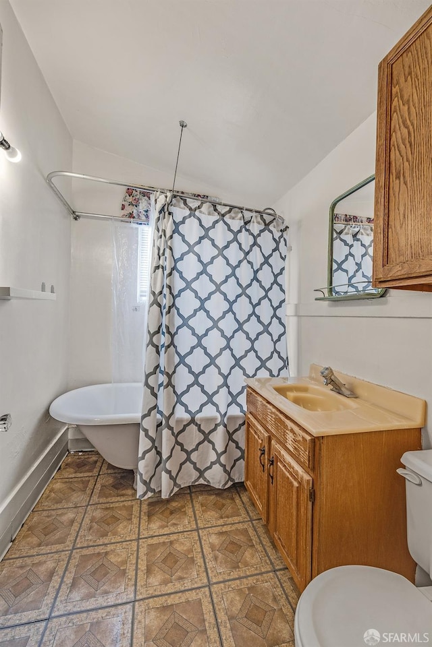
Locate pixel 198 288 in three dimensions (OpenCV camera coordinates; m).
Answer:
(-0.11, -0.23, 1.95)

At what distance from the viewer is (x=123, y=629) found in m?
1.13

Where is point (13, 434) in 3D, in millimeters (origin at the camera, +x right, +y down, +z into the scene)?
(-1116, 611, 1622)

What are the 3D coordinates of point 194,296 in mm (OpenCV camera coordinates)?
(-144, -176, 1941)

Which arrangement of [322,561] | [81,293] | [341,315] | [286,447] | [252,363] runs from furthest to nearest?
[81,293]
[252,363]
[341,315]
[286,447]
[322,561]

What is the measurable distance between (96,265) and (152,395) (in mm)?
1484

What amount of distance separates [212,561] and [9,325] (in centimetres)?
160

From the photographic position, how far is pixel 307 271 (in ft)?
6.86

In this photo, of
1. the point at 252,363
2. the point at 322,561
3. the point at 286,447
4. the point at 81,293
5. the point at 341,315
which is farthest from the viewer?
the point at 81,293

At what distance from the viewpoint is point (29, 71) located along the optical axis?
1732 mm

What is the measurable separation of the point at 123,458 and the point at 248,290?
1443mm

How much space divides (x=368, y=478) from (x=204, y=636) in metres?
0.86

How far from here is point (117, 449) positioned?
1.99m

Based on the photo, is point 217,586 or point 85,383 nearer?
point 217,586

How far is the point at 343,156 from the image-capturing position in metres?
1.70

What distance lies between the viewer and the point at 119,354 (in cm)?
225

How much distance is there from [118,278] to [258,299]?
1.07 m

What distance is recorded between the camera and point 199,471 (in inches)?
78.4

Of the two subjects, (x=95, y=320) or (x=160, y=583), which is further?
(x=95, y=320)

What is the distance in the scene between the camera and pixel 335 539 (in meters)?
1.09

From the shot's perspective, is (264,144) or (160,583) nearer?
(160,583)

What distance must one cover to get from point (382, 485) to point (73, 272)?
2.70 metres

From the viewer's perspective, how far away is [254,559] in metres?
1.48
